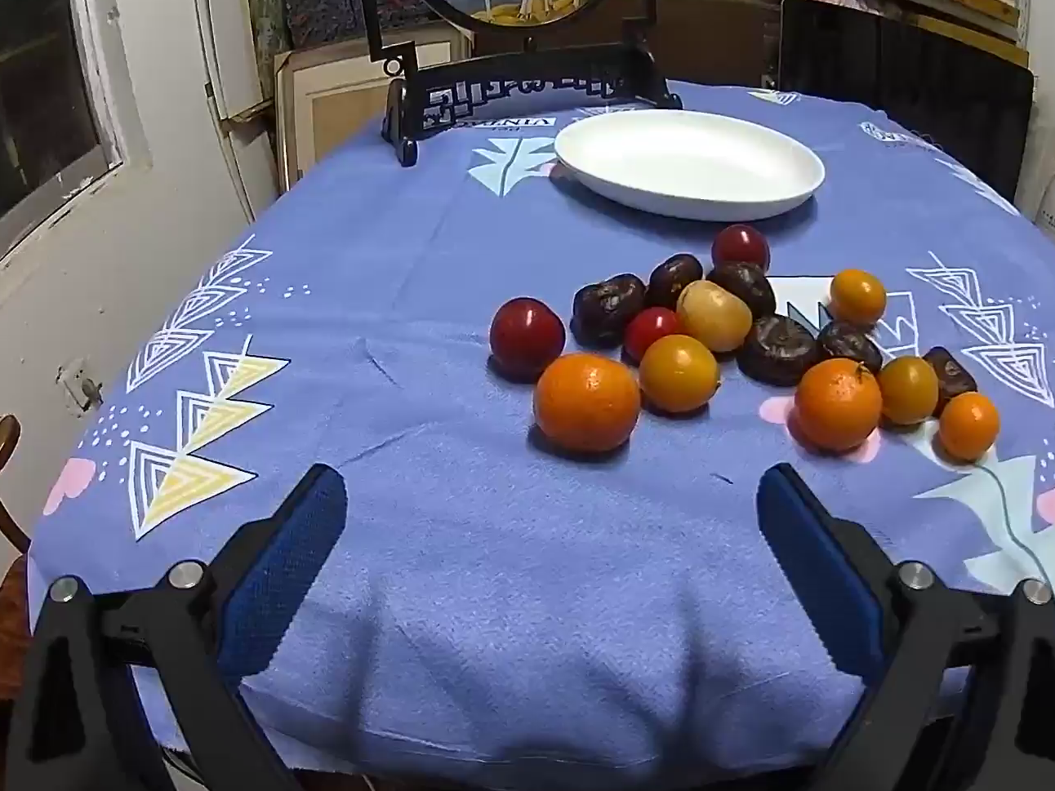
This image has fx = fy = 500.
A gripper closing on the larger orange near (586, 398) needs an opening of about 4.4 cm.
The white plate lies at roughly 48.5 cm from the camera.
